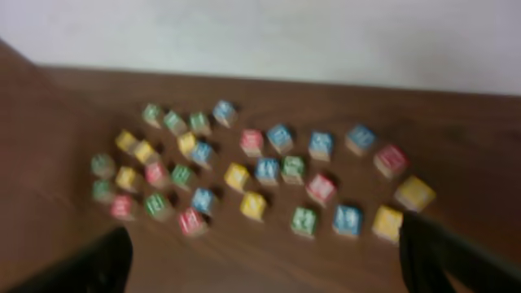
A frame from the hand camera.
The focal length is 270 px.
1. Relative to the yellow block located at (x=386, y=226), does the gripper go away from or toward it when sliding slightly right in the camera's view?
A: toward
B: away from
A
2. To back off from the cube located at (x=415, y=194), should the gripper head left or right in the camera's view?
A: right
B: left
B
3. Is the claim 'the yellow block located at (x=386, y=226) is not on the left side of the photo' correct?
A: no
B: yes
B
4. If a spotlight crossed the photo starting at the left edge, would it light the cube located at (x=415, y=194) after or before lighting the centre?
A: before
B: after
B
